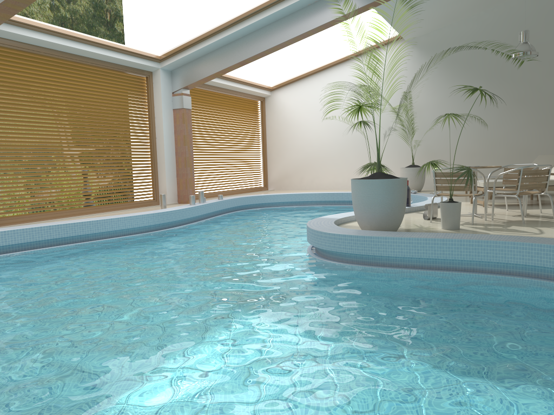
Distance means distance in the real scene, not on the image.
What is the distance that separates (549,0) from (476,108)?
9.82 feet

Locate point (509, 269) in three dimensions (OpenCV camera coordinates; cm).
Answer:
(219, 59, 452)

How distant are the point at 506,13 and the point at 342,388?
12.7m

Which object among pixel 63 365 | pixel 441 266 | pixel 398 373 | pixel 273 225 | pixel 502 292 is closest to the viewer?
pixel 398 373

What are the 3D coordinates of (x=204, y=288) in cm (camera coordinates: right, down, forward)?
(-66, 74, 437)

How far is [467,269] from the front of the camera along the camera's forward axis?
185 inches

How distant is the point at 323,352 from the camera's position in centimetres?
282

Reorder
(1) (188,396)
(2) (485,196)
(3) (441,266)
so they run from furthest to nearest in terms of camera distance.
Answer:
1. (2) (485,196)
2. (3) (441,266)
3. (1) (188,396)

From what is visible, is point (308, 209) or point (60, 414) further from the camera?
point (308, 209)

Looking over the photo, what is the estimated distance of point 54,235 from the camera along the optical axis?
7.03m

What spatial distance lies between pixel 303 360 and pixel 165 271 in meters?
2.80

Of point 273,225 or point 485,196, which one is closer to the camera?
point 485,196

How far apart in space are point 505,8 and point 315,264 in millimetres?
10477

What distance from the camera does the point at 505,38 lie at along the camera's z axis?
483 inches

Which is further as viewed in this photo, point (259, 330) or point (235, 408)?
point (259, 330)

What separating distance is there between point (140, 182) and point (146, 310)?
7486 mm

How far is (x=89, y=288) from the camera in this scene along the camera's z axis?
4536mm

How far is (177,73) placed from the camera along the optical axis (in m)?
10.9

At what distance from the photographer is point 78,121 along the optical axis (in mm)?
9286

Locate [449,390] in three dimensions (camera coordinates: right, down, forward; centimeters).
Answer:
(83, 88, 231)

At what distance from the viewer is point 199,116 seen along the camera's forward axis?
12.9 metres

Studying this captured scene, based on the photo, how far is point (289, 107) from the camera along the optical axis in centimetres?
1516

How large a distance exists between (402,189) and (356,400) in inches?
141
